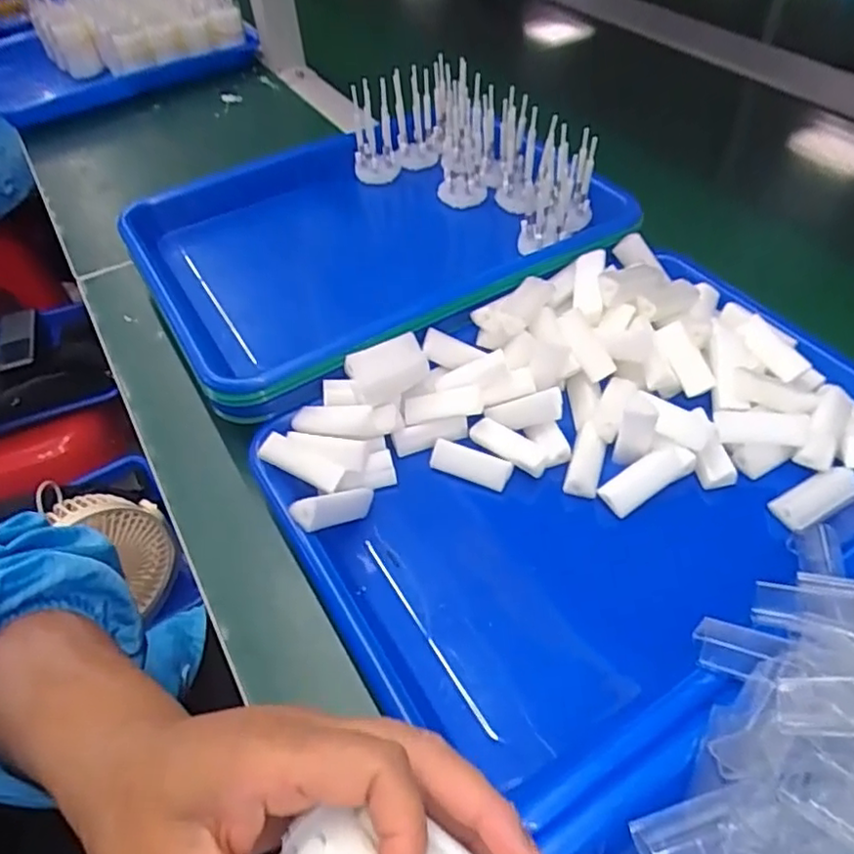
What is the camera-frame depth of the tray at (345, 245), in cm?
47.3
